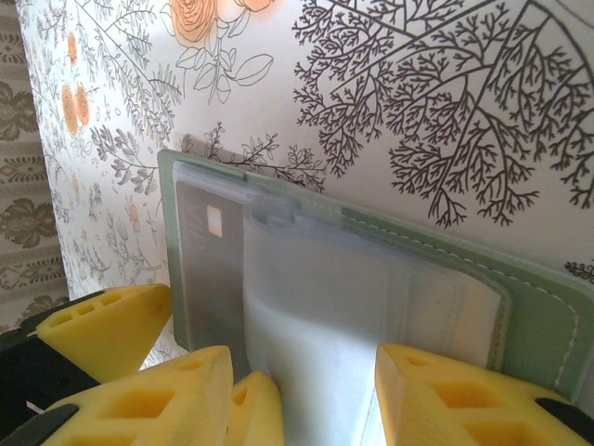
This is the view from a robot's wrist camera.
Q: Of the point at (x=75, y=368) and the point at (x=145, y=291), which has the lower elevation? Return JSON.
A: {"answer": "point at (x=145, y=291)"}
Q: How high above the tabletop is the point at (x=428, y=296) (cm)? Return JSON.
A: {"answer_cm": 0}
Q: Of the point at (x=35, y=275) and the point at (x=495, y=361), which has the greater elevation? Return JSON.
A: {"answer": "point at (x=35, y=275)"}
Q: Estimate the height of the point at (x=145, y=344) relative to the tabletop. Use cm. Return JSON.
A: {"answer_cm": 2}
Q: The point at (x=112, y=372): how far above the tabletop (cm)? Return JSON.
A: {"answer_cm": 4}
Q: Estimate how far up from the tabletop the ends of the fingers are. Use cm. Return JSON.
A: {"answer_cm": 2}
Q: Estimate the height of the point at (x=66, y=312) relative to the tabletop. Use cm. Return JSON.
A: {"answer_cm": 5}
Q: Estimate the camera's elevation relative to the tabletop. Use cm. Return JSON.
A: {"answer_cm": 8}
